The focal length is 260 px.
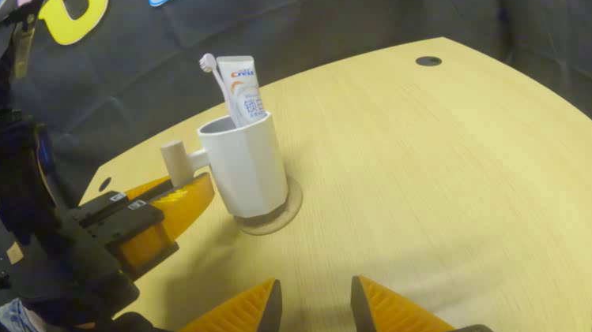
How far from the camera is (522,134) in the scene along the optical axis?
0.244m

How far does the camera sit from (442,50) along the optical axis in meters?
0.480

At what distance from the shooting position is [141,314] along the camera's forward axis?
0.243 metres

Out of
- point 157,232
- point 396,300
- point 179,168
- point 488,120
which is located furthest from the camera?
point 488,120

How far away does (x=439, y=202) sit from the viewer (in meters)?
0.235

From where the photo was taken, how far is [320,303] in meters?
0.203

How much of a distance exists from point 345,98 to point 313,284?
359 millimetres

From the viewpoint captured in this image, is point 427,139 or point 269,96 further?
point 269,96

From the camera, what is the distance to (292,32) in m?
0.536

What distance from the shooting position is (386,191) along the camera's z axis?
0.891ft

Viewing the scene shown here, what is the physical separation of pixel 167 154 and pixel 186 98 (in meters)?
0.521

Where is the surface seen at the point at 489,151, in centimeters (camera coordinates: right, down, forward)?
(24.3, -2.4, 25.2)

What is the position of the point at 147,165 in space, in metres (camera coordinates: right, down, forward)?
(-0.351, -0.004, 0.524)

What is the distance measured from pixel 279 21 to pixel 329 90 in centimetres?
24.5

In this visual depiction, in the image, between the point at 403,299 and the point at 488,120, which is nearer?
the point at 403,299

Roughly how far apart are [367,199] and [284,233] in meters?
0.103

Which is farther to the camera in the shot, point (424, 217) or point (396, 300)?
point (424, 217)

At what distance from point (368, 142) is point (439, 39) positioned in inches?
19.92

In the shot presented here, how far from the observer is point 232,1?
1.535 feet

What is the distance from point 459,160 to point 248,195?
249mm

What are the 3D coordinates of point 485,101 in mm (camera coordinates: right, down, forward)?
(304, -123, 314)

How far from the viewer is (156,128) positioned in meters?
0.709

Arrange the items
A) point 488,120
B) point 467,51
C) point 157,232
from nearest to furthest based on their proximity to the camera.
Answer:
point 157,232
point 488,120
point 467,51
